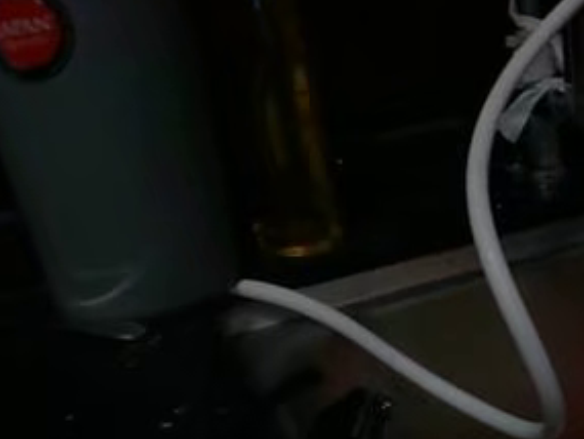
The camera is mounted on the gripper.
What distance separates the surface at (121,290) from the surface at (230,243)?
7.0 cm.
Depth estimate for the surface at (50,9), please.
44.3 cm.
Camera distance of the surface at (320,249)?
55.4 cm.
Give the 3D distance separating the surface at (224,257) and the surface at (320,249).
7.9 cm.
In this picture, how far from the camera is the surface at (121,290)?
47.4 cm.
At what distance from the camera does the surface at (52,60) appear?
44.9 cm.
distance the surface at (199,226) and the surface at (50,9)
13.0 cm.
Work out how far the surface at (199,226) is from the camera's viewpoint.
48.5 cm.
